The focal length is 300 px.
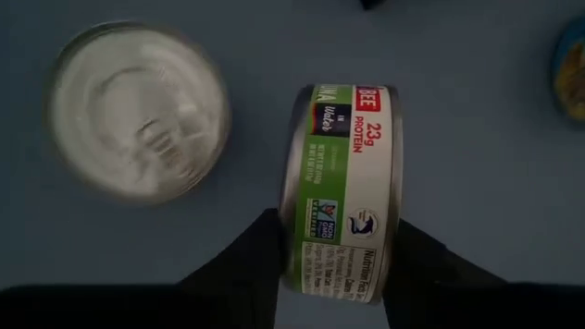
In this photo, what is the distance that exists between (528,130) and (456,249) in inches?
3.68

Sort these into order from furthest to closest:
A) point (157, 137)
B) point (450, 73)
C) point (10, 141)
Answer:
point (450, 73) > point (10, 141) > point (157, 137)

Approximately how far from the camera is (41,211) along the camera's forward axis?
16.4cm

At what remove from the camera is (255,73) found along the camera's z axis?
0.17 metres

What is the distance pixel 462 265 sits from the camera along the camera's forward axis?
2.51 inches

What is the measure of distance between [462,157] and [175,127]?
17.5 cm

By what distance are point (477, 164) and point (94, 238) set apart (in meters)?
0.24

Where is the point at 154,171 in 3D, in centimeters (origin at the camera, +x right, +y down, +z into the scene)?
(-6.5, 0.3, 14.1)

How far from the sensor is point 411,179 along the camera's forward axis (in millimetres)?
193

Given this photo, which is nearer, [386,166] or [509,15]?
[386,166]

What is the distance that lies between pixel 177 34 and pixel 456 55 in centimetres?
16.6

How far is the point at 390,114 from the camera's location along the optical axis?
8.7 centimetres

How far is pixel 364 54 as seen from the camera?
183 millimetres

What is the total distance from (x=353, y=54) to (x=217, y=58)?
0.263 feet

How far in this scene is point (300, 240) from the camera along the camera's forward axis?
0.274ft

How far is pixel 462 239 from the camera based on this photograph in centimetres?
20.1

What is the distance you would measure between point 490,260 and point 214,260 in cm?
21.1

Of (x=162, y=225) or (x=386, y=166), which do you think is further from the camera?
(x=162, y=225)

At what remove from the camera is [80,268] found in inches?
6.65

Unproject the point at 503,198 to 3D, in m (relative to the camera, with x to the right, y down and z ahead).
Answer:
(0.143, 0.023, 0.202)

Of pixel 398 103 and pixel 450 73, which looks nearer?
pixel 398 103

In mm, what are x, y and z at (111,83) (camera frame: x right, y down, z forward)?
(-82, -37, 136)

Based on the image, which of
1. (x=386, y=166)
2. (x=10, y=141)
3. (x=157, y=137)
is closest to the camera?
(x=386, y=166)
